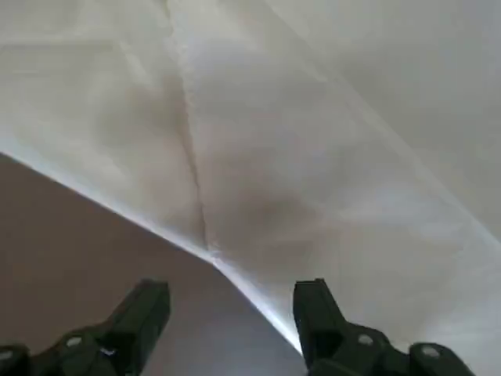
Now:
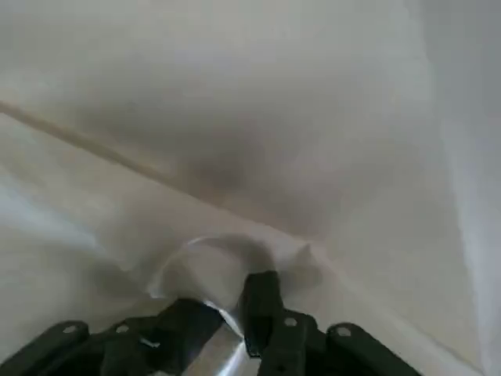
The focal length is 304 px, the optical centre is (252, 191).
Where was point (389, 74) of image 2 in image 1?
out of view
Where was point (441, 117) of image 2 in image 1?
out of view
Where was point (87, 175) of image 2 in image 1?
out of view
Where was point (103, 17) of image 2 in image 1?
out of view
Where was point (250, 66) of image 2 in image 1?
out of view
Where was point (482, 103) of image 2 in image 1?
out of view
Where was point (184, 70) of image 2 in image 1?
out of view
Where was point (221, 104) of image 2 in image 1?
out of view
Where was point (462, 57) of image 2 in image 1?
out of view
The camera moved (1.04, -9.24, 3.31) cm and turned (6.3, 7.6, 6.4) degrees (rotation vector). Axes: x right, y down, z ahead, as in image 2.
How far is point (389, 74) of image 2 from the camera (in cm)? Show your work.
Same point in image 1: out of view, so can't triangulate
Estimated depth ≈ 15.0 cm
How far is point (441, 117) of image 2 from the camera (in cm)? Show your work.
Same point in image 1: out of view, so can't triangulate
Estimated depth ≈ 16.3 cm
